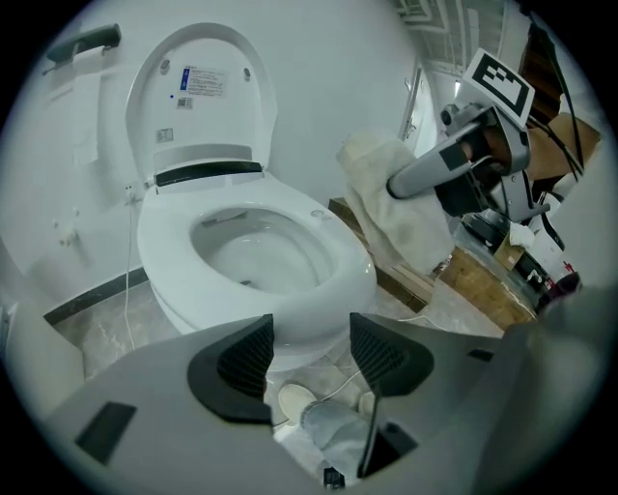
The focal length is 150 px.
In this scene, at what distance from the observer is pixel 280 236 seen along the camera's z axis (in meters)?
0.441

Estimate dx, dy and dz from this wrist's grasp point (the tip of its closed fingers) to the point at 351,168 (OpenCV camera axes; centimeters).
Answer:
(3.3, -12.9, 1.9)

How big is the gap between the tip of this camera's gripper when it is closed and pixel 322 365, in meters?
0.471

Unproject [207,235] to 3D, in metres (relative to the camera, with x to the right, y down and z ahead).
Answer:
(-0.284, -0.032, 0.355)

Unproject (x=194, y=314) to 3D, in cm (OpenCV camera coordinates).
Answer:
(-11.8, 7.0, 11.9)

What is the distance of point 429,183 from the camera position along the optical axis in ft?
0.332

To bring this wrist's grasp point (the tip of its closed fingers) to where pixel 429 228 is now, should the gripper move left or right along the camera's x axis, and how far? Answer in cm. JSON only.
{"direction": "right", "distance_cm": 10.7}

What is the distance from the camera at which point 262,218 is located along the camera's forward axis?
0.415m

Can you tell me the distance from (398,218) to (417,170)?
0.159 ft

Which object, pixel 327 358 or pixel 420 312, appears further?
pixel 420 312

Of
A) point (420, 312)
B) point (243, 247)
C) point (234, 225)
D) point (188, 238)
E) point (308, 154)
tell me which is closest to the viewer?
point (188, 238)

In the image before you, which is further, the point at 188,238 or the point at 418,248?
the point at 188,238

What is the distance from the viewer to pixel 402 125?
1.443m

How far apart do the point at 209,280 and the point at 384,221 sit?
8.16 inches

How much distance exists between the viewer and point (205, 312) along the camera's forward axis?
0.410 ft

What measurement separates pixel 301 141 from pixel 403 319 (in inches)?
44.67

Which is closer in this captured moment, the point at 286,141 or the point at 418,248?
the point at 418,248

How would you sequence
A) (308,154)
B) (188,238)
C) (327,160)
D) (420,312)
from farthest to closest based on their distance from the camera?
(327,160) > (308,154) > (420,312) > (188,238)

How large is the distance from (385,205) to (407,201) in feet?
0.075

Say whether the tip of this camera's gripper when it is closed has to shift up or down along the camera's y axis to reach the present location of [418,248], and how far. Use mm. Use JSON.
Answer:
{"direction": "up", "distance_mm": 51}

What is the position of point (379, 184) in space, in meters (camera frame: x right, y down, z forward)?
(0.068, -0.061, 0.128)

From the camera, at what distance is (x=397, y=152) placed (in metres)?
0.116

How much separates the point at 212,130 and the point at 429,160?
52.7 centimetres

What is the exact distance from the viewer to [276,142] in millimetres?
669

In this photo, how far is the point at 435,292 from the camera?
77.7cm

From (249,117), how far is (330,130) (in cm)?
69.4

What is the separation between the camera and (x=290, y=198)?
38.2cm
